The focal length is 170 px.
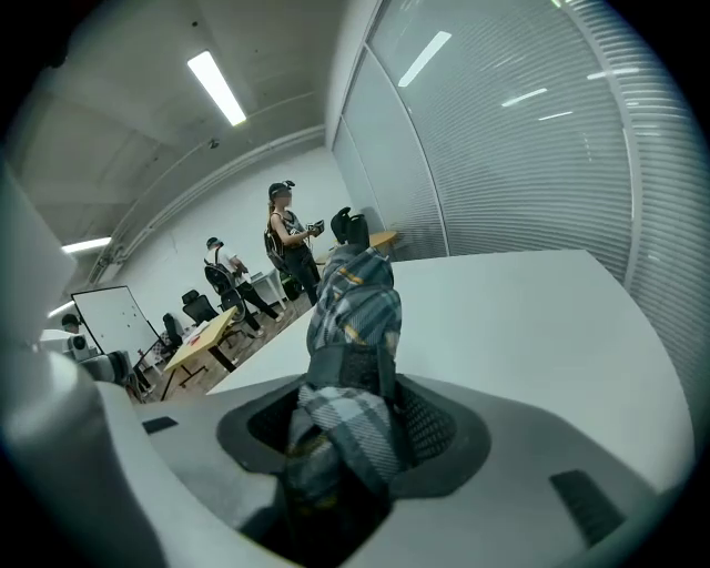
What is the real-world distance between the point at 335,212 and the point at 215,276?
2003 mm

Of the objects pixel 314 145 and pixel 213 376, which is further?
pixel 314 145

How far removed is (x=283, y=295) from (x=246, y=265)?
839mm

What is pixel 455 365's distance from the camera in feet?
0.799

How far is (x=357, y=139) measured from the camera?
1.473m

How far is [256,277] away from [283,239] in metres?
1.555

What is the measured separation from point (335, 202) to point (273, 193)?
4.763 ft

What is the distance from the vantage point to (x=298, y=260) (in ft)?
4.762

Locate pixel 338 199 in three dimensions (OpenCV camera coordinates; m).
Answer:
(-0.284, -1.447, 2.573)

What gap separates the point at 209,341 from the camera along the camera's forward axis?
85.6 centimetres

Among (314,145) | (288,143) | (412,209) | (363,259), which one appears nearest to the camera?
(363,259)

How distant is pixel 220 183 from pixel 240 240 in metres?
1.084

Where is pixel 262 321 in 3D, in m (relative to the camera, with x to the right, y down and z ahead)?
(-1.596, 0.583, 2.617)

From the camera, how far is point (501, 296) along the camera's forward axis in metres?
0.332

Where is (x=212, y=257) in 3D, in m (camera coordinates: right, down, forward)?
(-1.765, -0.357, 1.681)

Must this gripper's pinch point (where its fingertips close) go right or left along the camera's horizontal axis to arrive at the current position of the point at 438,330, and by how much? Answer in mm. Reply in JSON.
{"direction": "right", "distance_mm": 183}

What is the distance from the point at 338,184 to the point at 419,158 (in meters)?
1.916

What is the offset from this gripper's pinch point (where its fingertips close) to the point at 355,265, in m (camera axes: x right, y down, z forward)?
(0.007, -0.068, 0.011)

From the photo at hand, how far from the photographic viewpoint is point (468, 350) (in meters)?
0.258

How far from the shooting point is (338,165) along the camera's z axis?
7.673ft

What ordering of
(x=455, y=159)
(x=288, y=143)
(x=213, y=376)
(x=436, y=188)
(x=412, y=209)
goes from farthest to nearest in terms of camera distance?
(x=288, y=143) → (x=213, y=376) → (x=412, y=209) → (x=436, y=188) → (x=455, y=159)

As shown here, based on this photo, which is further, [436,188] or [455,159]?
[436,188]

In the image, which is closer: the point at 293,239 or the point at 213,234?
the point at 293,239

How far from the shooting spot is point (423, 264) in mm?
680

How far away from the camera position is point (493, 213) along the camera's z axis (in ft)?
2.185

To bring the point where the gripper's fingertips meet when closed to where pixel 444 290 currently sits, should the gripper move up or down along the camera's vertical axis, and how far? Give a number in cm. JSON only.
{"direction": "up", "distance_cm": 4.4}

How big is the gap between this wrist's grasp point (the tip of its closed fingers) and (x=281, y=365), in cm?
39.3
